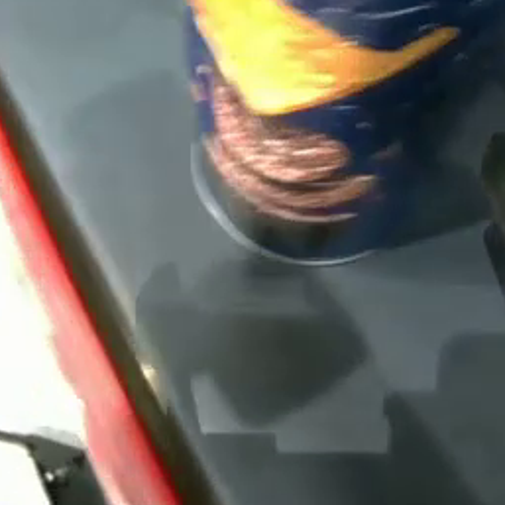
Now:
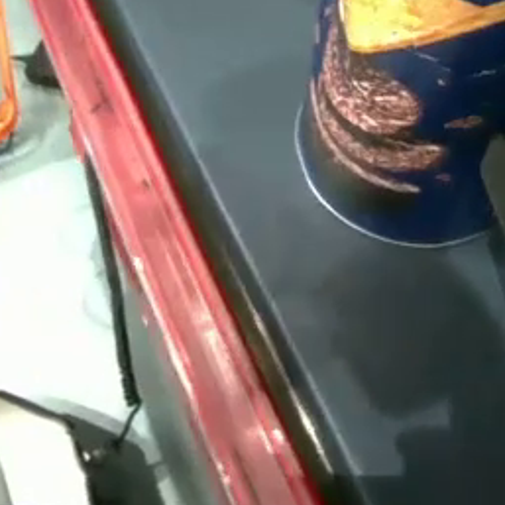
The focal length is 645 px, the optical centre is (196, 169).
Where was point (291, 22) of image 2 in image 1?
[156, 37]
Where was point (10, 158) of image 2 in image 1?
out of view
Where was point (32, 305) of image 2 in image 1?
out of view
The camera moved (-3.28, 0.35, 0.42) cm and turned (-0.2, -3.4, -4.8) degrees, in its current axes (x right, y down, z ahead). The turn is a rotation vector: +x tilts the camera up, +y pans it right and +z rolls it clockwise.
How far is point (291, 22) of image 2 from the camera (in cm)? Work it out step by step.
Same point in image 1: (156, 37)
Lens distortion: small
Corrected for the turn = (156, 37) rotated by (0.2, 3.4, 4.8) degrees = (206, 34)
Shift in x = 206 - 291 = -85 px
Pixels from centre = 206 - 196 = 10 px
Depth = (focal length * move right - pixels from centre * move ahead) / shift = (645 * (-3.28) - 10 * 0.42) / (-85) = (-2115.6 - 4.2) / (-85) = -2119.8 / (-85) = 24.9 cm
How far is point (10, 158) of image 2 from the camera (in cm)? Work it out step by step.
Same point in image 1: out of view, so can't triangulate
Depth ≈ 133.0 cm
